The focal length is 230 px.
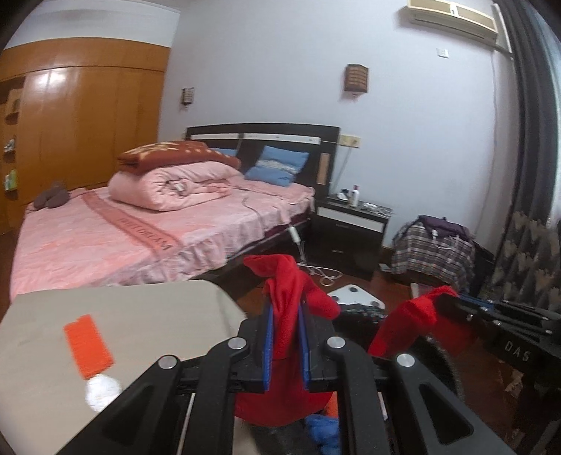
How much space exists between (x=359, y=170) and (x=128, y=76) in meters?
3.265

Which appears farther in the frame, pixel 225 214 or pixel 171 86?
pixel 171 86

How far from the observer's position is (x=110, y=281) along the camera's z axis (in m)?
0.549

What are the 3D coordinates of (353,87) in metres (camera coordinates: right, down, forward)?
(0.559, -1.114, 1.468)

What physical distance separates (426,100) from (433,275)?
52.01 inches

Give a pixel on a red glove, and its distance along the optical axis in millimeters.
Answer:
(285, 285), 111 millimeters

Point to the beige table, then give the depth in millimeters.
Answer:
[137, 307], 350 millimeters

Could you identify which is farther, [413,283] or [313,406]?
[413,283]

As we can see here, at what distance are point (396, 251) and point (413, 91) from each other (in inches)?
49.45

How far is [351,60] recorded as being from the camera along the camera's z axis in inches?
56.94

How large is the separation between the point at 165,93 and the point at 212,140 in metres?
1.531

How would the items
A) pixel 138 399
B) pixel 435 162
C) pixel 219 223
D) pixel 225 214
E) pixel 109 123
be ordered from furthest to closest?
pixel 109 123 > pixel 435 162 > pixel 225 214 > pixel 219 223 > pixel 138 399

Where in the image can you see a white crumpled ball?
(102, 390)

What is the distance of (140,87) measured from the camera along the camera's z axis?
2.346 meters

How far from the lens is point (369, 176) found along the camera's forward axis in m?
1.639

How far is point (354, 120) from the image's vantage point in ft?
5.210

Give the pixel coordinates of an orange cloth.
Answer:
(87,344)

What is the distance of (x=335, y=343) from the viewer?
74mm

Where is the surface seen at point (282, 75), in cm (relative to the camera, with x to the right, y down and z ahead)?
(1.1, -143.2, 177.7)

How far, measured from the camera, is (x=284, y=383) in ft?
0.316

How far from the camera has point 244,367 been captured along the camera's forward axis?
0.068 metres
